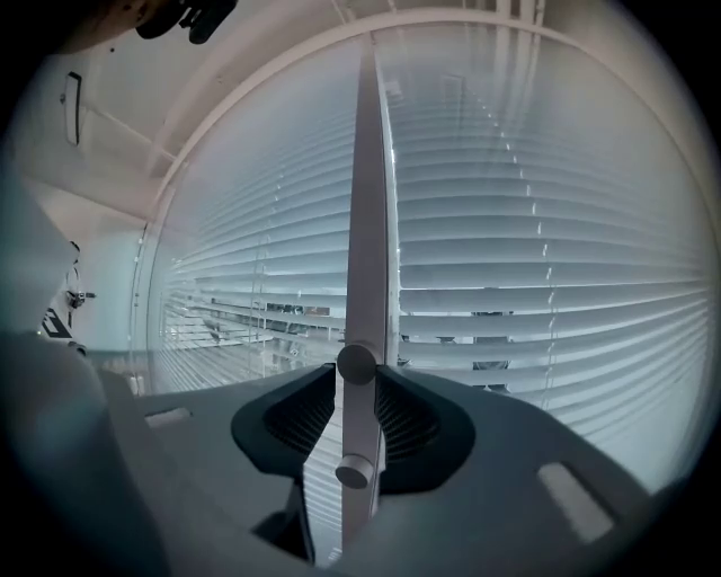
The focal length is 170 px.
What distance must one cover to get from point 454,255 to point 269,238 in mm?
241

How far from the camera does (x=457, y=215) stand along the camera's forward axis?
14.3 centimetres

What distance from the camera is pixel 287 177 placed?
24.0 cm

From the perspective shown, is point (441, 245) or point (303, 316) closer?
point (441, 245)

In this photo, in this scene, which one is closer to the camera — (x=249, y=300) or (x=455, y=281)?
(x=455, y=281)

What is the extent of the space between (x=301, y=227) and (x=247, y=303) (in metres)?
0.144

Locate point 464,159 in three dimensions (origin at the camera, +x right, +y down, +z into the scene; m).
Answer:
(0.116, -0.139, 0.146)

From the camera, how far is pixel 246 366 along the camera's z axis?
22.0 centimetres

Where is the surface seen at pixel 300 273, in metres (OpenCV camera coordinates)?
(-0.073, -0.014, 0.201)

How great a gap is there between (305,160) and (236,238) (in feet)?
0.613

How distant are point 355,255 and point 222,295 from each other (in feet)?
0.948

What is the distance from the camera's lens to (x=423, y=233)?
15.2 centimetres

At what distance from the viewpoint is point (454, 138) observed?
0.500ft

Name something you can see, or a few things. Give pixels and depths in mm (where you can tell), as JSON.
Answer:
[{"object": "window post", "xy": [363, 225]}, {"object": "small knob", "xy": [355, 364], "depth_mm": 109}]

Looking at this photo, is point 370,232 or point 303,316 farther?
point 303,316

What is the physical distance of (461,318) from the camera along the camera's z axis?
0.132 m

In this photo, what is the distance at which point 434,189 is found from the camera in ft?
0.504

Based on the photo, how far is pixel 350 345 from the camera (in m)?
0.113
